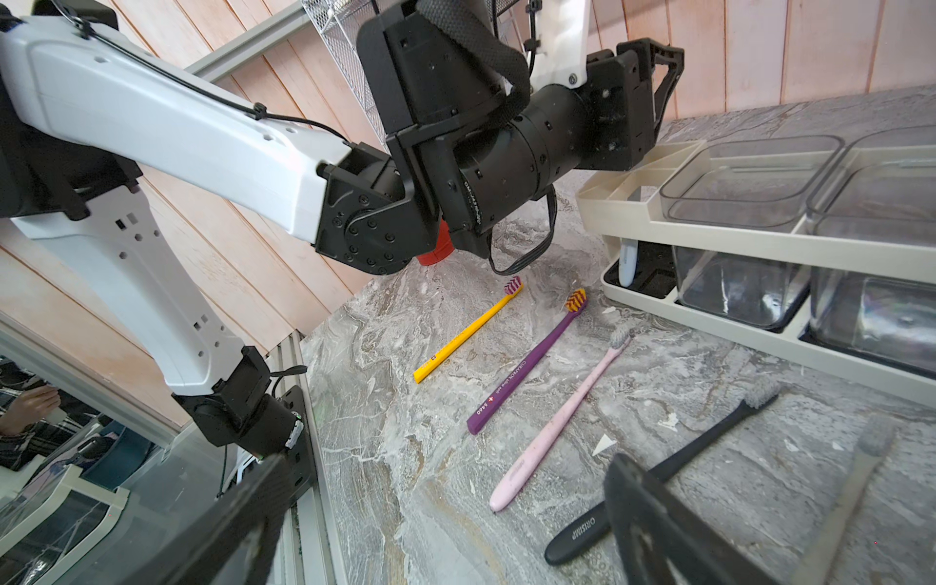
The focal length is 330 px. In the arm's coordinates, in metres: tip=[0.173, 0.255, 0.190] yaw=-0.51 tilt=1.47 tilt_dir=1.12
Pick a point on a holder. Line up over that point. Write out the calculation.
Holder: at (709, 237)
Going straight down, the gripper lands: below the image
Error right in the image ≈ 0.151 m
Error up in the image ≈ 0.151 m
Image right, in the arm's axes = (cos(yaw), sin(yaw)) = (cos(-0.51), sin(-0.51)) = (0.873, -0.488)
Image up, in the arm's axes = (-sin(yaw), cos(yaw)) = (0.488, 0.873)
Move = error right × image right + error up × image up = 0.151 × (0.873, -0.488) + 0.151 × (0.488, 0.873) = (0.206, 0.058) m
Target = tip + move = (0.173, 0.255) + (0.206, 0.058) = (0.379, 0.313) m
Length of the move = √(0.206² + 0.058²) = 0.214 m
Lined up to begin with (within 0.02 m)? 0.214 ≥ 0.02, so no
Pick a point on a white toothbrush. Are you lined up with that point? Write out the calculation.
White toothbrush: at (628, 263)
Going straight down, the gripper lands: below the image
Error right in the image ≈ 0.119 m
Error up in the image ≈ 0.229 m
Image right, in the arm's axes = (cos(yaw), sin(yaw)) = (cos(-0.51), sin(-0.51)) = (0.873, -0.488)
Image up, in the arm's axes = (-sin(yaw), cos(yaw)) = (0.488, 0.873)
Move = error right × image right + error up × image up = 0.119 × (0.873, -0.488) + 0.229 × (0.488, 0.873) = (0.216, 0.142) m
Target = tip + move = (0.173, 0.255) + (0.216, 0.142) = (0.389, 0.397) m
Length of the move = √(0.216² + 0.142²) = 0.258 m
Lined up (within 0.02 m)? 0.258 ≥ 0.02, so no
